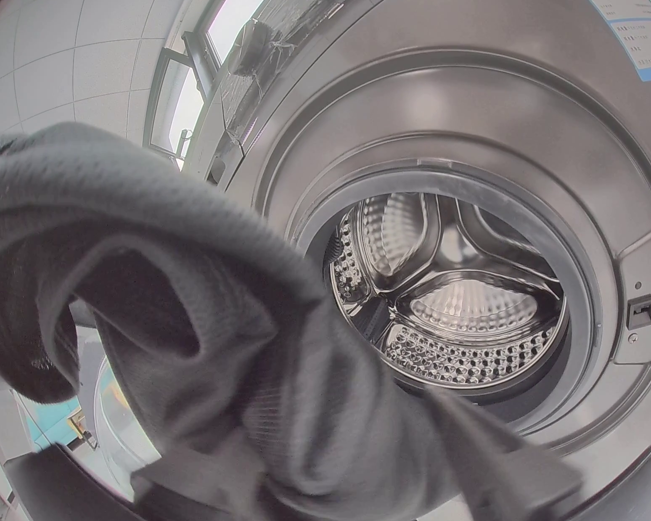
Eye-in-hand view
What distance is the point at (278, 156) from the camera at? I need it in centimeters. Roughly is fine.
The point at (278, 156) sits about 21 centimeters away.

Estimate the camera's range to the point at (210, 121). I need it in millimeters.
261 millimeters or so.

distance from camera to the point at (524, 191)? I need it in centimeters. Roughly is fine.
About 9 centimeters.

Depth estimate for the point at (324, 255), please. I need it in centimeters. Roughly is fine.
That's 28 centimeters.

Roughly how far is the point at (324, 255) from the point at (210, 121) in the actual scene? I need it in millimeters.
Best guess: 248 millimeters.

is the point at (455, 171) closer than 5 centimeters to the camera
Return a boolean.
false

